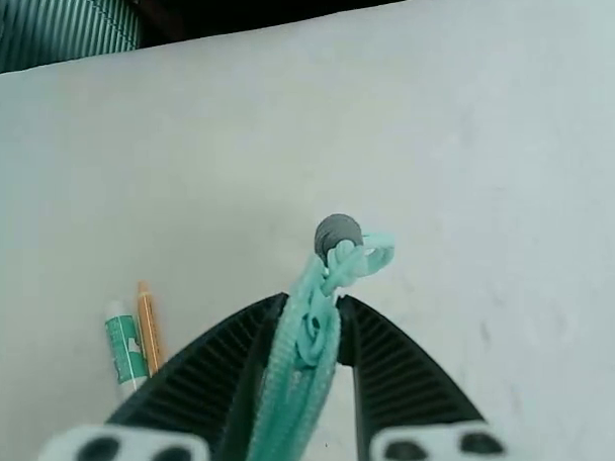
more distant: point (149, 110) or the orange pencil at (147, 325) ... point (149, 110)
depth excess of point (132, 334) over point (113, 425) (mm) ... 273
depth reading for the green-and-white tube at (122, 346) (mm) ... 343
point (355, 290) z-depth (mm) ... 332
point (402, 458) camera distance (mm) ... 72
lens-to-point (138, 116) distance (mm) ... 419
